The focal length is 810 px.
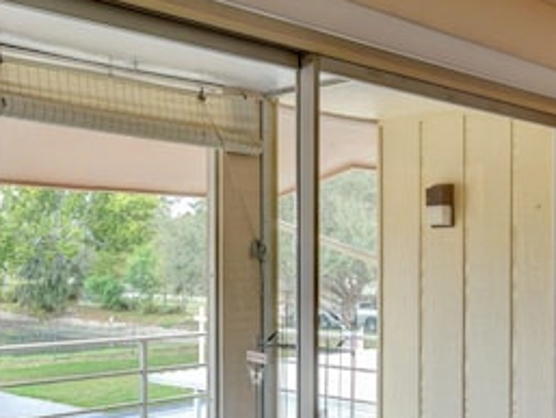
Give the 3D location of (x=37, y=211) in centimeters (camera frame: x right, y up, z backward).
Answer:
(-92, -1, -306)

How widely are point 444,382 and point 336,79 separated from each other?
80.9 inches

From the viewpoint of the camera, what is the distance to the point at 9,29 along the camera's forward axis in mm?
2344

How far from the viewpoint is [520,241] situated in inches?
145

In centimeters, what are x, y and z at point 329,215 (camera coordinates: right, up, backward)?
(16, -3, -257)

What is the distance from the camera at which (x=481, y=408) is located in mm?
3805

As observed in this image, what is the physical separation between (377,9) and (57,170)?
1430mm

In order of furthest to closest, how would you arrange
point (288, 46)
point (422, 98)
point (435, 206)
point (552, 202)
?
point (435, 206), point (552, 202), point (422, 98), point (288, 46)

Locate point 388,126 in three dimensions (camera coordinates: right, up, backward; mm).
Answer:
(398, 292, -3080)

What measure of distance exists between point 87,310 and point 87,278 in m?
0.14

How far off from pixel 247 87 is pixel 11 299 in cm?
122

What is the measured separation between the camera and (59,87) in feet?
9.74

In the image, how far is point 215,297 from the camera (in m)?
3.28

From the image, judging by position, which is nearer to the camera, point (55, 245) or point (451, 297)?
point (55, 245)

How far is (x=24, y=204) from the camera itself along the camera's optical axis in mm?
3014

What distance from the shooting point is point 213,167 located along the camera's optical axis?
3.26 metres

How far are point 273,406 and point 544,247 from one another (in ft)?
4.57

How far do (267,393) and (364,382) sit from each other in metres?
0.52

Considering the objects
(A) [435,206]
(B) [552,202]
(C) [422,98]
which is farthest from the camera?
(A) [435,206]

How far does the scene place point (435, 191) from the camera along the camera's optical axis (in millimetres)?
3876

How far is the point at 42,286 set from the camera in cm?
306

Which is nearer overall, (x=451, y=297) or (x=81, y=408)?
(x=81, y=408)

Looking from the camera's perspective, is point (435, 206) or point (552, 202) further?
point (435, 206)
